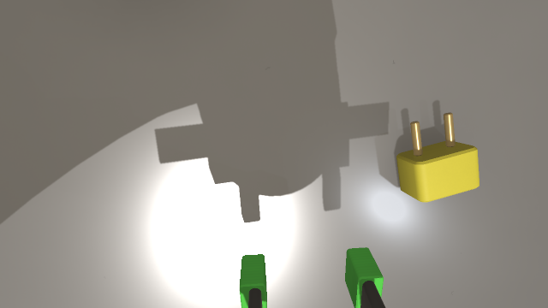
1. Give the depth of the plug seen at [438, 166] relative to the camera. Use mm. Just the number.
149
2. In this picture, how far from the camera is the point at [66, 201] (mm)? Just the number.
149
3. How far back from the lens is the point at [218, 60] (mm)? Just the number.
145
